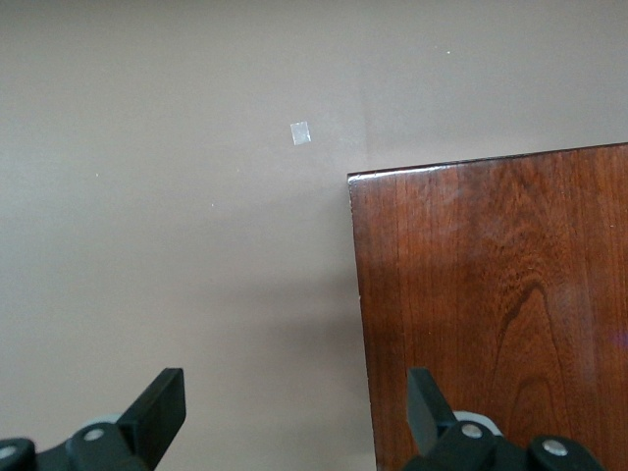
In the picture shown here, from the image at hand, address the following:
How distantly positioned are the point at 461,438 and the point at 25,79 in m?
0.721

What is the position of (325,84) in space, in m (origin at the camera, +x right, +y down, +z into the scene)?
(0.011, -0.217, 0.532)

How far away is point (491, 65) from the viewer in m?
0.513

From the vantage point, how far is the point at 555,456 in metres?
0.092

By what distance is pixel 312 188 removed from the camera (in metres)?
0.550

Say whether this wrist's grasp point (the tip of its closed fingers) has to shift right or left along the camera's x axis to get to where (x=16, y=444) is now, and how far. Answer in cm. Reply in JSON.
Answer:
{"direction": "left", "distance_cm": 7.1}

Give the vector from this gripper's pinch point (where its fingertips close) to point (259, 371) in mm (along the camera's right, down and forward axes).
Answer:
(-79, 142, 423)

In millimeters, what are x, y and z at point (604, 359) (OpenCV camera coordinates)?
(260, 108, 340)

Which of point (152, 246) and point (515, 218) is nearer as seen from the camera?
point (515, 218)

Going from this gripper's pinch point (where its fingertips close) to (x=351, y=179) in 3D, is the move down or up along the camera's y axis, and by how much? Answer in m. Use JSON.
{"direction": "up", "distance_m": 0.116}

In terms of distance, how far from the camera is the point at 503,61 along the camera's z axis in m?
0.512

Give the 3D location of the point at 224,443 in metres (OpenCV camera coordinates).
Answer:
(-0.149, 0.327, 0.606)

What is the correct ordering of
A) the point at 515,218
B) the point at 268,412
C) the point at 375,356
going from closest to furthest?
the point at 515,218 → the point at 375,356 → the point at 268,412

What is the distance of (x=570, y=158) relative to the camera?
32.2cm

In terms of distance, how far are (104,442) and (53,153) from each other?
60.8 cm

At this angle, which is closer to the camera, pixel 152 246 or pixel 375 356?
pixel 375 356

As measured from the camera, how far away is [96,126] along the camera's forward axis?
562mm

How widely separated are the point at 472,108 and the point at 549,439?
50.6 cm

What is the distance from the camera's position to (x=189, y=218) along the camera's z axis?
1.865 ft

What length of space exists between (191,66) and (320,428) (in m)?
0.576

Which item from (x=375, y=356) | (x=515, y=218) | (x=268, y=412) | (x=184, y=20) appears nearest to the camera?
(x=515, y=218)

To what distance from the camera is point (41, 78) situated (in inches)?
22.03

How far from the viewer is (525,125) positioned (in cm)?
51.9

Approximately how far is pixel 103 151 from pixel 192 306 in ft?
0.882

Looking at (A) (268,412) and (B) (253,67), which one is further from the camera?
(A) (268,412)

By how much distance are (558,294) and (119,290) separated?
58.3 centimetres

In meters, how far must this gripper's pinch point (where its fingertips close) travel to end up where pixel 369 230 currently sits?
0.199
